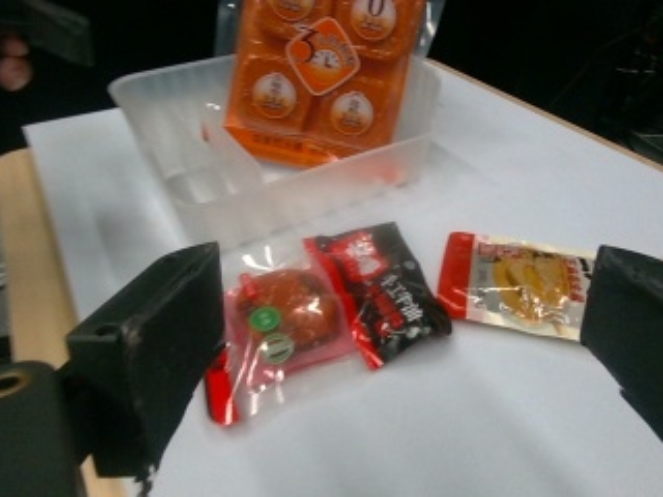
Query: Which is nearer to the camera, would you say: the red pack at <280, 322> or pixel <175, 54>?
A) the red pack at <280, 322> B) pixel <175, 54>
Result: A
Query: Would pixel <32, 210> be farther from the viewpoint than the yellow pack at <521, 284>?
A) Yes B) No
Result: A
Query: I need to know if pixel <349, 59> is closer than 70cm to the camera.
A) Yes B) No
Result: A
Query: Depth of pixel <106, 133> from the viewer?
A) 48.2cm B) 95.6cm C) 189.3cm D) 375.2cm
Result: A
